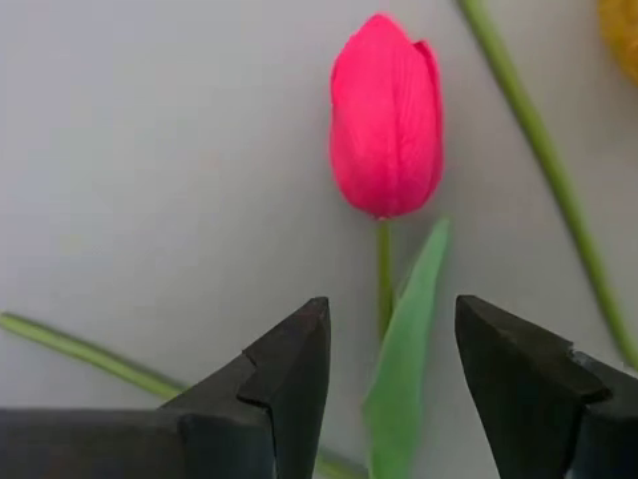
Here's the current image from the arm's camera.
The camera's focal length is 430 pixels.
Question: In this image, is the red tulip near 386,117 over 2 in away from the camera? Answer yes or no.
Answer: Yes.

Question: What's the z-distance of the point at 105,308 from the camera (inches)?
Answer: 5.5 in.

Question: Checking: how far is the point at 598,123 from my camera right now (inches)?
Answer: 5.0 in.

